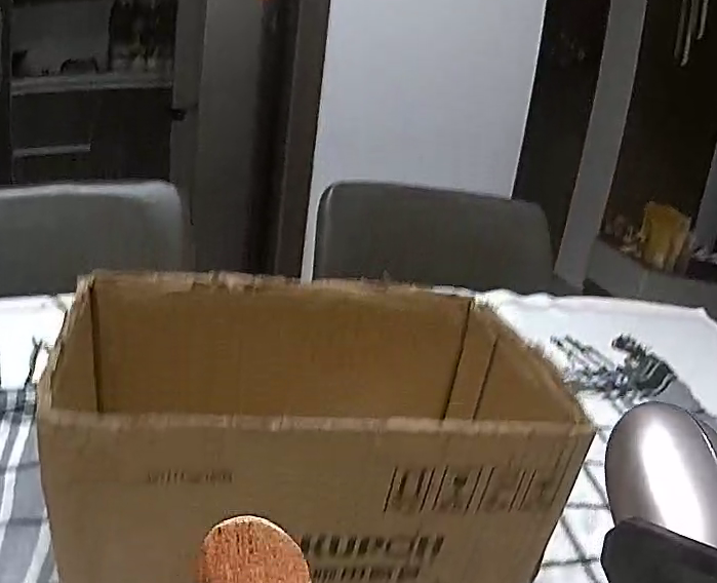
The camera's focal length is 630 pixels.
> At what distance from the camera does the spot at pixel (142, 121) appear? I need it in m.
3.125 meters
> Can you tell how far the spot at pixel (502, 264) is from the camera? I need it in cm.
88.4 centimeters
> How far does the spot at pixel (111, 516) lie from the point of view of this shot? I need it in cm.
21.6 centimeters
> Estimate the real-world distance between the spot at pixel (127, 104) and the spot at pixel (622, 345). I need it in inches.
116.1 inches
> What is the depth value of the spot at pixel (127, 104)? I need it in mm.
3066 millimeters
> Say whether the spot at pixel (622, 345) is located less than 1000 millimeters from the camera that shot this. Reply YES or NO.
YES
